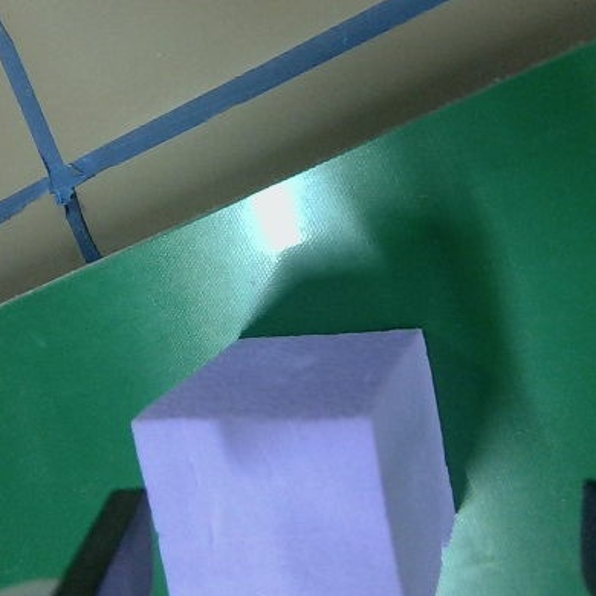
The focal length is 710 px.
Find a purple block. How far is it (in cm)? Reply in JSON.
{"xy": [294, 459], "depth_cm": 15.4}
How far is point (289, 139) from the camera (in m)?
0.274
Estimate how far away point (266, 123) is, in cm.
27.6
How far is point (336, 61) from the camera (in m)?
0.262
